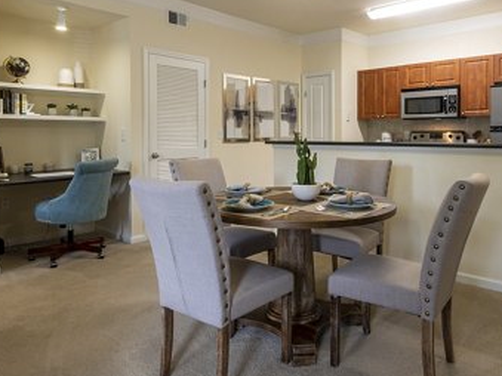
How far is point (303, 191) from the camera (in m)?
2.395
